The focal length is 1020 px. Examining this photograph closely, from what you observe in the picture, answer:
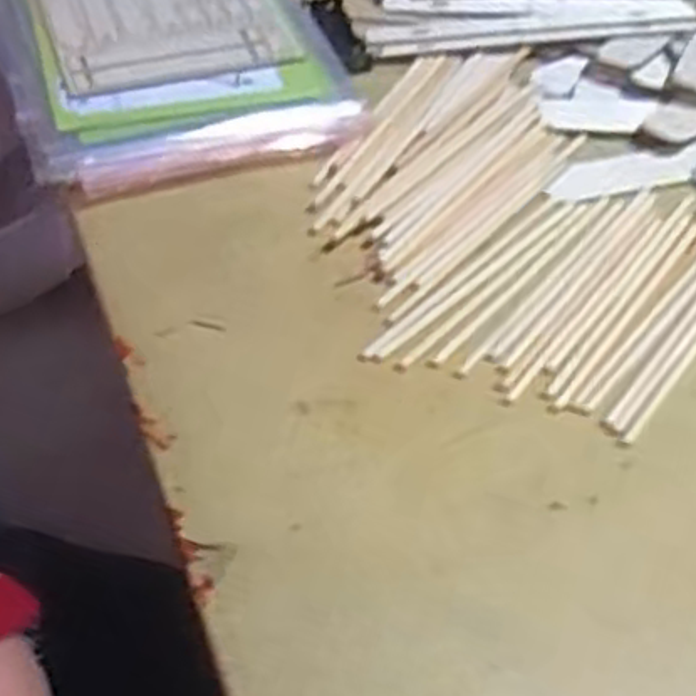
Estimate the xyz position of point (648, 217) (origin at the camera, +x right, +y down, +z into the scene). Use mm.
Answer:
(154, -67, 531)

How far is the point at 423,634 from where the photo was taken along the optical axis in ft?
1.256

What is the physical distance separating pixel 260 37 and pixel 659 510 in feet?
1.075

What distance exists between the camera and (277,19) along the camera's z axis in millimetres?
576

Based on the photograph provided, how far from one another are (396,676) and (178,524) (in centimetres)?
10.3

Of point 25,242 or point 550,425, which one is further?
point 25,242

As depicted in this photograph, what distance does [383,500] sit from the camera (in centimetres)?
41.5

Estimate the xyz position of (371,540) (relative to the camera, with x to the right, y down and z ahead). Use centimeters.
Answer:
(0.9, 7.7, 40.5)

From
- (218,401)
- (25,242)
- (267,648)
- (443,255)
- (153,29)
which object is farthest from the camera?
(25,242)

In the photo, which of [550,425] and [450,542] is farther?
[550,425]

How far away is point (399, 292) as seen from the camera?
48.6cm

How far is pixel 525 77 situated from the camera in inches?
23.42

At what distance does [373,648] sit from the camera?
1.237 ft

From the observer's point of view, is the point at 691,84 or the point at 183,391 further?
the point at 691,84

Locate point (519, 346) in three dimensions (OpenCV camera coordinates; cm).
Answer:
(7.8, -0.1, 46.7)

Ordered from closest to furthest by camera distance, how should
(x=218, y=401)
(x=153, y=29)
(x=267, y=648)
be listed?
(x=267, y=648)
(x=218, y=401)
(x=153, y=29)

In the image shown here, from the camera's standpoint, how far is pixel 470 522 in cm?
41.1

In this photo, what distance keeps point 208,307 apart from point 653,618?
0.232 m

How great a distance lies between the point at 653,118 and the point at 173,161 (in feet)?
0.869

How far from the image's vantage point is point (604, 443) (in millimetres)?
442

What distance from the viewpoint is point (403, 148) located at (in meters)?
0.540

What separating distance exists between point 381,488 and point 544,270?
0.497ft

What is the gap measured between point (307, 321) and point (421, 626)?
0.511 feet
